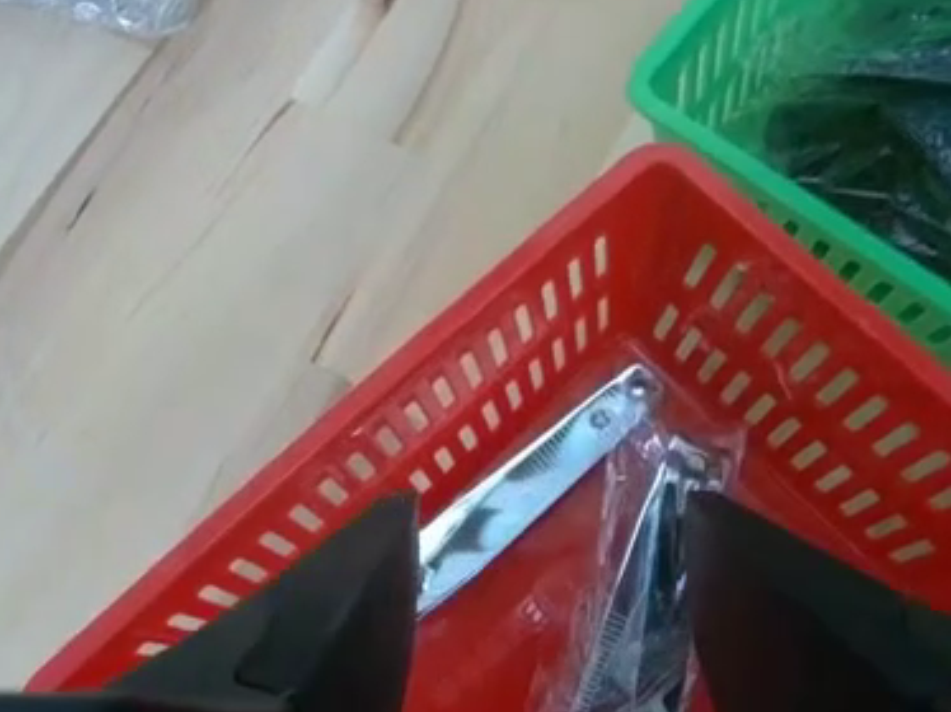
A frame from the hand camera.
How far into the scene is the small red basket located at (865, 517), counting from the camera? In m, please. Approximately 0.175 metres.
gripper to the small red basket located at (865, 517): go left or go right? Right.
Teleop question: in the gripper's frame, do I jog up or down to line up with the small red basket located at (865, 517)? Down.
